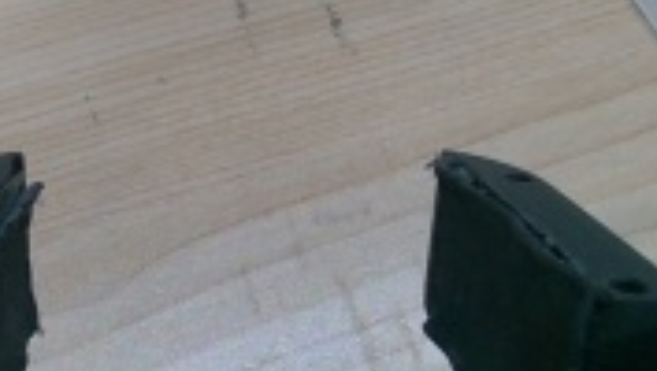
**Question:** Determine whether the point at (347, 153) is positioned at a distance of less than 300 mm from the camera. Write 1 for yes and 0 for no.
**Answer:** 1

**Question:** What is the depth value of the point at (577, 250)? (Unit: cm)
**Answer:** 8.5 cm

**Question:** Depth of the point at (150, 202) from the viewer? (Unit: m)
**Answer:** 0.182 m

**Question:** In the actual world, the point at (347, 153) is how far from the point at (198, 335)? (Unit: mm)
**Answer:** 54 mm

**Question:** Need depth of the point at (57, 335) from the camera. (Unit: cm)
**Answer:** 16.9 cm

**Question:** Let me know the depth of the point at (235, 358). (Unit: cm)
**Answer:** 16.9 cm

